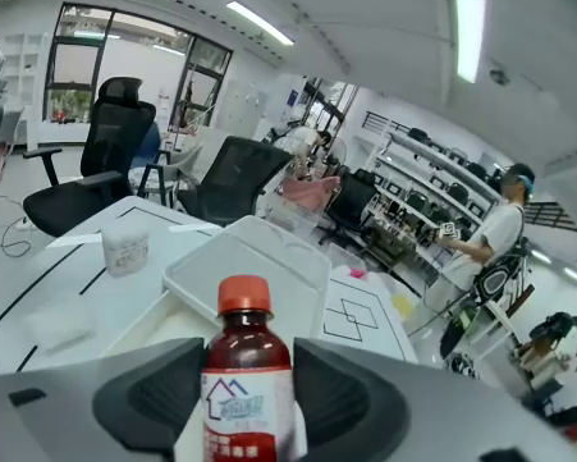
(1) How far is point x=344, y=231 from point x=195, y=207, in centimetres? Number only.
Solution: 229.2
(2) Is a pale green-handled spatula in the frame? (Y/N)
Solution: N.
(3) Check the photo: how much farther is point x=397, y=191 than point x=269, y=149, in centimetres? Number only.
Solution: 182.3
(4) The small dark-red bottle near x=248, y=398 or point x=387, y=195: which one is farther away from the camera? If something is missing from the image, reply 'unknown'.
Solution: point x=387, y=195
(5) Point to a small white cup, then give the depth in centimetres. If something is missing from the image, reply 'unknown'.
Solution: x=126, y=252, 21.4 centimetres
